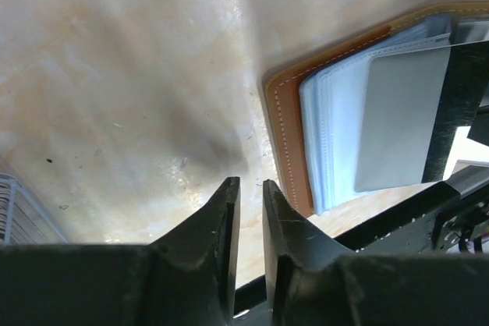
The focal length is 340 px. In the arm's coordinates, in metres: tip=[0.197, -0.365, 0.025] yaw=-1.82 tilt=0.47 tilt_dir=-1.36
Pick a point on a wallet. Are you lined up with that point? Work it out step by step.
Wallet: at (437, 51)
Going straight down, the gripper lands at: (238, 172)
Error right in the image ≈ 0.078 m
Error up in the image ≈ 0.055 m
Image right, in the arm's axes = (cos(yaw), sin(yaw)) = (cos(-1.82), sin(-1.82)) = (-0.247, -0.969)
Image up, in the arm's axes = (-sin(yaw), cos(yaw)) = (0.969, -0.247)
Move = error right × image right + error up × image up = 0.078 × (-0.247, -0.969) + 0.055 × (0.969, -0.247) = (0.034, -0.089) m
Goal = tip + move = (0.197, -0.365) + (0.034, -0.089) = (0.231, -0.454) m
Distance to move = √(0.034² + (-0.089)²) = 0.095 m
Lined up (within 0.02 m)? 0.095 ≥ 0.02, so no
